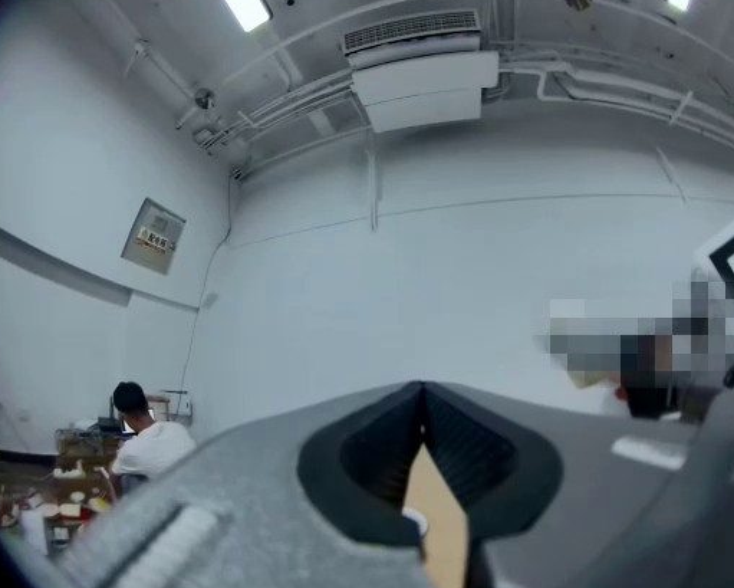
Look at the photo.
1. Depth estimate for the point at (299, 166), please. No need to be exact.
about 1.9 meters
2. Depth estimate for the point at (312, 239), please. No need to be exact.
about 1.6 meters
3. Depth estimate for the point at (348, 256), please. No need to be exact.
about 1.4 meters
